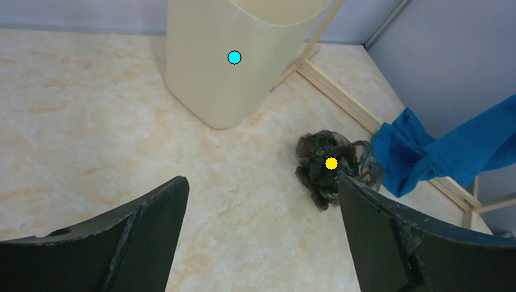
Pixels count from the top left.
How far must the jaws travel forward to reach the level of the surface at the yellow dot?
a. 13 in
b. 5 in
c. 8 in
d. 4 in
c.

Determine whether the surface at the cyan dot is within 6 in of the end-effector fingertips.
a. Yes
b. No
b.

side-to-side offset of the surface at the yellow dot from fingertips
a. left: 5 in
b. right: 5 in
b.

